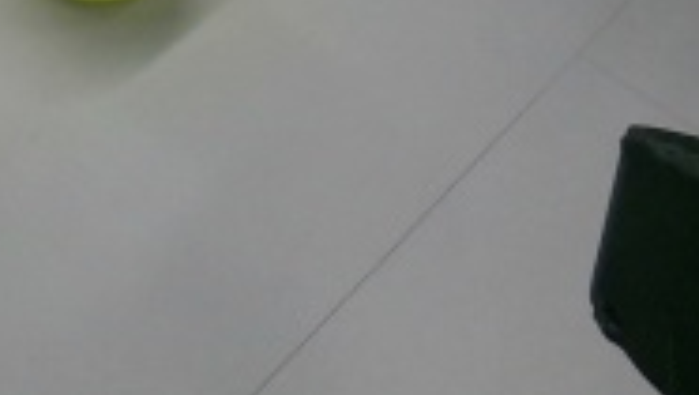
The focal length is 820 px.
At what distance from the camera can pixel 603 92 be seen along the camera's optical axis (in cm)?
29.8

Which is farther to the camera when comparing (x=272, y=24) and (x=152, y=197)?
(x=272, y=24)

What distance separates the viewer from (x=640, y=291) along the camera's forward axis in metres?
0.10

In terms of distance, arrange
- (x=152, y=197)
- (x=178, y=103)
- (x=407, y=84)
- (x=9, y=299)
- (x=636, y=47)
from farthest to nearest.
(x=636, y=47), (x=407, y=84), (x=178, y=103), (x=152, y=197), (x=9, y=299)

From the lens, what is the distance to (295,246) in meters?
0.23

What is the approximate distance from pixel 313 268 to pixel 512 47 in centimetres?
12.0

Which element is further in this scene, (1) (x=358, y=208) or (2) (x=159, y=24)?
(2) (x=159, y=24)

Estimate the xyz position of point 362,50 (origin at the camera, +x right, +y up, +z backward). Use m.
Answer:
(0.003, 0.049, -0.283)

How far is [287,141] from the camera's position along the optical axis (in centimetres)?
25.5

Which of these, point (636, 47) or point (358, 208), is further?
point (636, 47)

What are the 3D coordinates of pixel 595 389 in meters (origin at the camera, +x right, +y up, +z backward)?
(0.065, -0.052, -0.231)

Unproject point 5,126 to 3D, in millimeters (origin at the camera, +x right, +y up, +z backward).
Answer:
(-103, 22, -234)

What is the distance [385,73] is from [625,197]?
184mm

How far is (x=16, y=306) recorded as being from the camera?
203 millimetres

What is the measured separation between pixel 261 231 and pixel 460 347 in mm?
64

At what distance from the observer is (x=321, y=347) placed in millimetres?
218

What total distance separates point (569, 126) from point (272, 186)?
10.5cm

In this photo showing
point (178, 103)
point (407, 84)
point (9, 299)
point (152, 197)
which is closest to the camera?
point (9, 299)

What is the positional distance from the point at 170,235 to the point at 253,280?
2.7 cm

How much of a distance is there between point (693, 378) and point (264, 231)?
0.507ft

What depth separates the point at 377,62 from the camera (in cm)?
28.2

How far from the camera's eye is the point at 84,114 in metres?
0.24

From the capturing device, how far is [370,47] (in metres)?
0.28
